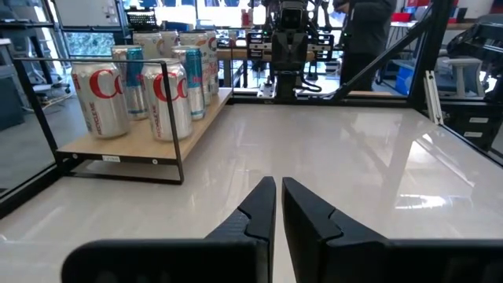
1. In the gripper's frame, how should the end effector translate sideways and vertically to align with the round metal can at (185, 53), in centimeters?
13.1cm to the left, 5.2cm up
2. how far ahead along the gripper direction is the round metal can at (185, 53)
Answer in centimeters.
37.3cm
